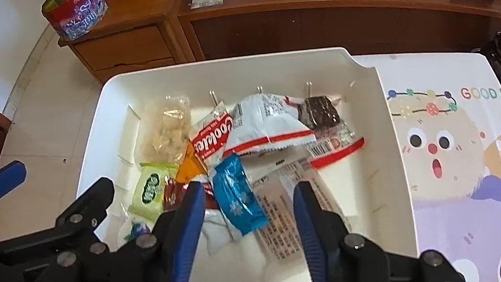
How long would the blue packet @ 238,199 be if I held it up to a ruler? (in meters) No need to be exact. -> 0.07m
Distance from camera: which is greater, the brown cake @ 321,111 or the blue packet @ 238,199? -> the brown cake
distance camera the desk @ 471,167
(in meters) No need to be exact. -> 0.26m
